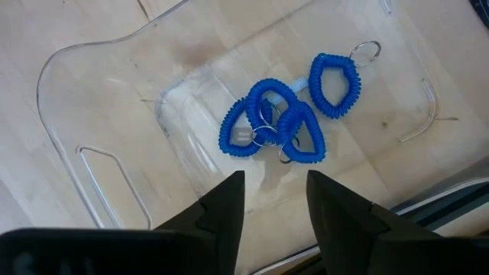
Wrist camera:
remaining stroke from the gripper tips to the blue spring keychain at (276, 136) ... 10.2cm
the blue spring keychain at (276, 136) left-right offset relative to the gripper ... right: 1.5cm
